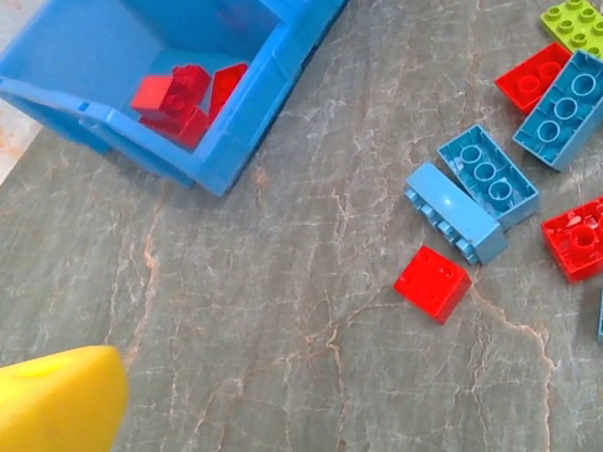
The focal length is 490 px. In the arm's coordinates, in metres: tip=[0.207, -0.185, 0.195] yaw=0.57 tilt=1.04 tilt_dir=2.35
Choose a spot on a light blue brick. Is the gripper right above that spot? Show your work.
Light blue brick: at (450, 210)
Going straight down, the gripper lands at: (495, 440)
Error right in the picture ≈ -0.004 m
Error up in the picture ≈ 0.116 m
Picture right, in the arm's axes = (cos(yaw), sin(yaw)) = (cos(0.57), sin(0.57)) = (0.842, 0.540)
Picture up, in the arm's axes = (-sin(yaw), cos(yaw)) = (-0.540, 0.842)
Move = error right · picture right + error up · picture up = -0.004 · (0.842, 0.540) + 0.116 · (-0.540, 0.842) = (-0.066, 0.096) m
Target = tip + move = (0.207, -0.185) + (-0.066, 0.096) = (0.141, -0.089) m
Distance to move = √((-0.066)² + 0.096²) = 0.116 m
Lined up (within 0.02 m)? 0.116 ≥ 0.02, so no
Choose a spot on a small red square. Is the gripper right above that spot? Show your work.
Small red square: at (430, 282)
Going straight down, the gripper lands at: (495, 440)
Error right in the picture ≈ -0.023 m
Error up in the picture ≈ 0.080 m
Picture right, in the arm's axes = (cos(yaw), sin(yaw)) = (cos(0.57), sin(0.57)) = (0.842, 0.540)
Picture up, in the arm's axes = (-sin(yaw), cos(yaw)) = (-0.540, 0.842)
Move = error right · picture right + error up · picture up = -0.023 · (0.842, 0.540) + 0.080 · (-0.540, 0.842) = (-0.063, 0.055) m
Target = tip + move = (0.207, -0.185) + (-0.063, 0.055) = (0.144, -0.130) m
Distance to move = √((-0.063)² + 0.055²) = 0.084 m
Lined up (within 0.02 m)? 0.084 ≥ 0.02, so no
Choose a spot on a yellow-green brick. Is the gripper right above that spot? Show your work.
Yellow-green brick: at (578, 27)
Going straight down, the gripper lands at: (495, 440)
Error right in the picture ≈ 0.095 m
Error up in the picture ≈ 0.249 m
Picture right, in the arm's axes = (cos(yaw), sin(yaw)) = (cos(0.57), sin(0.57)) = (0.842, 0.540)
Picture up, in the arm's axes = (-sin(yaw), cos(yaw)) = (-0.540, 0.842)
Move = error right · picture right + error up · picture up = 0.095 · (0.842, 0.540) + 0.249 · (-0.540, 0.842) = (-0.054, 0.261) m
Target = tip + move = (0.207, -0.185) + (-0.054, 0.261) = (0.153, 0.076) m
Distance to move = √((-0.054)² + 0.261²) = 0.267 m
Lined up (within 0.02 m)? 0.267 ≥ 0.02, so no
